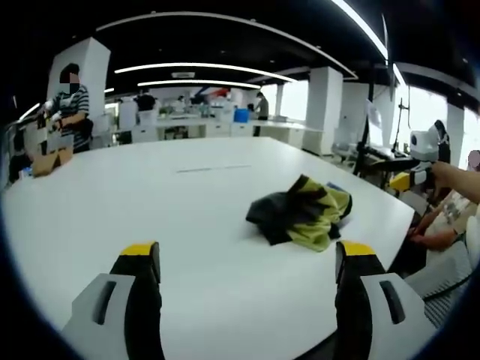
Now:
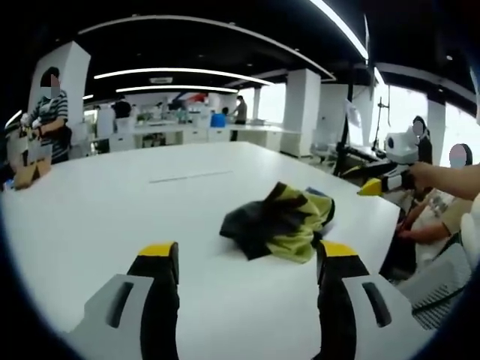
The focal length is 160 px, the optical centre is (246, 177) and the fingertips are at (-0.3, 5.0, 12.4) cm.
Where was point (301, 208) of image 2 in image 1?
[320, 199]
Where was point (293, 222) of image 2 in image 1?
[313, 213]
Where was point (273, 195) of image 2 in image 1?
[296, 187]
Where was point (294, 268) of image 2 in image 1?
[311, 256]
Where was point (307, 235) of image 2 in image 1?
[325, 226]
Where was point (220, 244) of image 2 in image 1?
[245, 229]
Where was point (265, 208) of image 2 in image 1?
[288, 199]
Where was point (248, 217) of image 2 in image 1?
[273, 206]
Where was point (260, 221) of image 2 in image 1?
[284, 211]
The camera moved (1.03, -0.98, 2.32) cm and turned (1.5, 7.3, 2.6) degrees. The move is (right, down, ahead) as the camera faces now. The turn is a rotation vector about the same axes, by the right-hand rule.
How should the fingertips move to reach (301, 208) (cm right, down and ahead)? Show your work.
Match in image 1: (320, 199)
Lens distortion: small
Corrected for the turn = (320, 199) rotated by (-1.5, -7.3, -2.6) degrees = (298, 199)
Shift in y = 199 - 208 = -9 px, too small to triangulate
Depth ≈ 26.7 cm
Right of the camera ≈ 9.6 cm
Down from the camera ≈ 5.3 cm
Offset = (right, down, depth) - fingertips = (9.6, 5.3, 26.7) - (-0.3, 5.0, 12.4) = (9.9, 0.3, 14.3) cm
Would closing now pinch that exact spot? no
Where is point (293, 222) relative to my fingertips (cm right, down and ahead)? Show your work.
Match in image 1: (313, 213)
Lens distortion: small
Corrected for the turn = (313, 213) rotated by (-1.5, -7.3, -2.6) degrees = (292, 213)
Shift in y = 213 - 222 = -9 px, too small to triangulate
Depth ≈ 25.2 cm
Right of the camera ≈ 7.8 cm
Down from the camera ≈ 7.6 cm
Offset = (right, down, depth) - fingertips = (7.8, 7.6, 25.2) - (-0.3, 5.0, 12.4) = (8.1, 2.6, 12.8) cm
Would closing now pinch that exact spot? no
